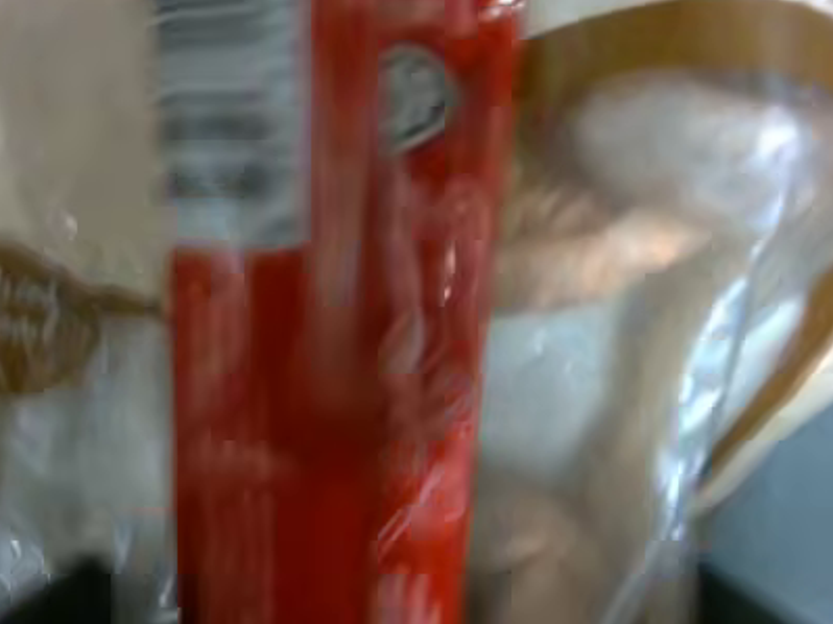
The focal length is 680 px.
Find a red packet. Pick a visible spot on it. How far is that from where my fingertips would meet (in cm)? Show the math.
Where the fingertips would meet: pixel (373, 590), depth ≈ 9.5 cm
Red packet: pixel (339, 69), depth ≈ 5.8 cm
Ahead = object depth - fingertip depth = 5.8 - 9.5 = -3.7 cm
Right of the fingertips ≈ -0.3 cm
Down from the fingertips ≈ -5.8 cm
Total distance = sqrt(ahead^2 + right^2 + down^2) = sqrt((-3.7)^2 + (-0.3)^2 + (-5.8)^2) = 6.9 cm
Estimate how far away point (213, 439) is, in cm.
6.5
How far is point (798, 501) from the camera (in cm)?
9.2
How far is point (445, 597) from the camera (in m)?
0.07
